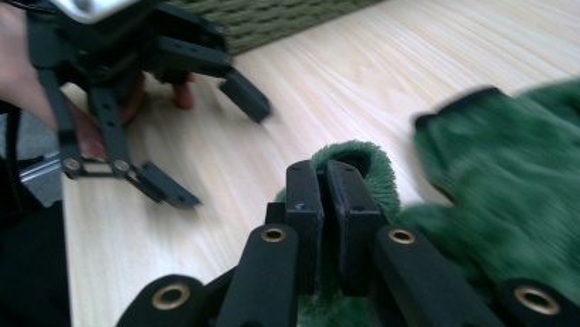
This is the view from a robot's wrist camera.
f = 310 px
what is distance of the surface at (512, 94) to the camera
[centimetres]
22.5 centimetres

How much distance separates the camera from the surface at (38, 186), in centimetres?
95.1 centimetres

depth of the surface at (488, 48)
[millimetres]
256 millimetres

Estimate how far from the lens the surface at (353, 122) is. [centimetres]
22.6 centimetres

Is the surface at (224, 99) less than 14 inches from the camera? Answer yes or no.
yes

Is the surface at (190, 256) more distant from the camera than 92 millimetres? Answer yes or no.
yes

